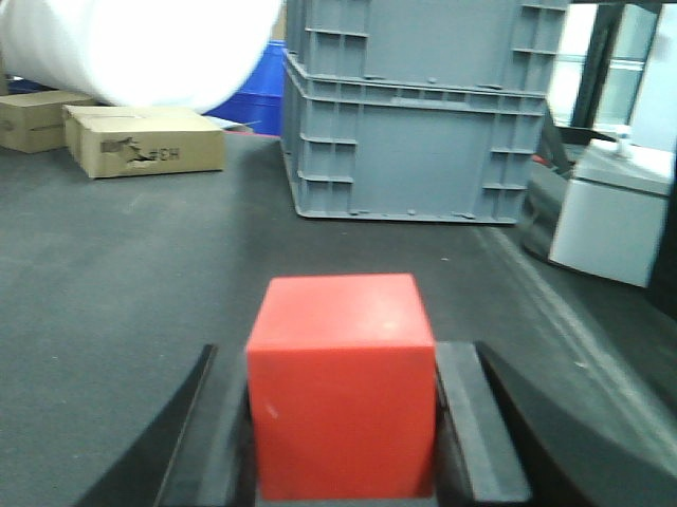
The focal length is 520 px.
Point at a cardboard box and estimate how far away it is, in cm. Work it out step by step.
Location: (148, 142)
Endpoints: (66, 141), (223, 141)
Size in pixels = 223 − 66 = 157 px
True size ≈ 31.7 cm
Distance = focal length × true size ÷ size in pixels = 520 × 31.7 ÷ 157 = 105.0 cm
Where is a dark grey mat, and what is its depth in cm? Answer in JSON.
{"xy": [127, 275], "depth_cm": 64.8}
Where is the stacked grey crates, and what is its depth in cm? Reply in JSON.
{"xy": [412, 116], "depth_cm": 82.5}
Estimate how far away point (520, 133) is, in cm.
85.7
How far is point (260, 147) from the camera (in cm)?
128.5
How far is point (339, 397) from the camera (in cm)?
9.2
